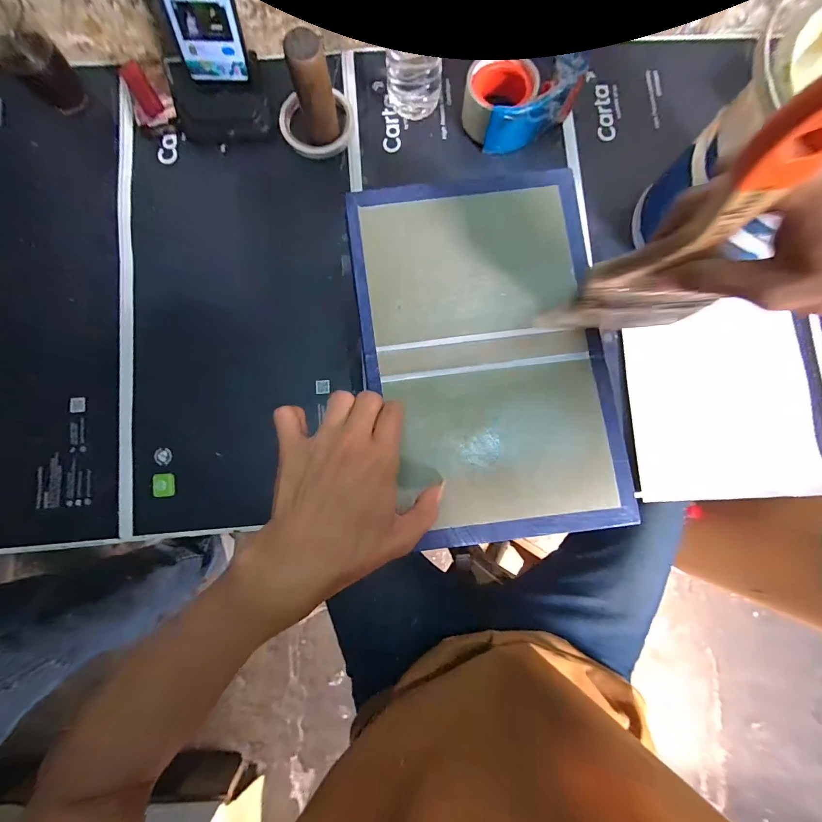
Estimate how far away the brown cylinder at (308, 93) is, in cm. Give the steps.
Edges: (297, 26), (327, 145)
Actual size ~ 14.4 cm
Apparent size = sqrt((327 - 297)**2 + (145 - 26)**2) = 123 px
Focal length ~ 360 px
Distance = focal length * actual size / apparent size = 360 * 14.4 / 123 = 42.1 cm
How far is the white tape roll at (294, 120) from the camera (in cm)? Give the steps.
Edges: (278, 124), (353, 124)
Actual size ~ 9.9 cm
Apparent size = 353 - 278 = 75 px
Distance = focal length * actual size / apparent size = 360 * 9.9 / 75 = 47.5 cm
